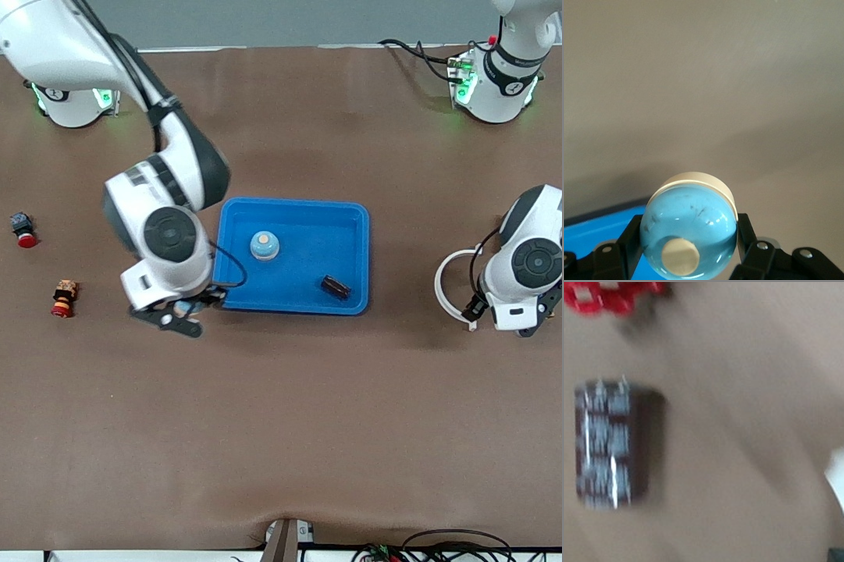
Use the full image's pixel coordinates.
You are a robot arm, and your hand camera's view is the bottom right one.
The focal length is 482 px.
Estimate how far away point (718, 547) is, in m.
0.207
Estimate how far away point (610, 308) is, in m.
0.176
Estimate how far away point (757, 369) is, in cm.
18.9
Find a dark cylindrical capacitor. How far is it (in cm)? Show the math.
Pixel: (611, 442)
Edges: (617, 380), (618, 506)
Span in pixels = √((618 − 617)² + (506 − 380)²) = 126 px
True span ≈ 4.9 cm
Distance = focal length × true span ÷ span in pixels = 482 × 4.9 ÷ 126 = 18.7 cm
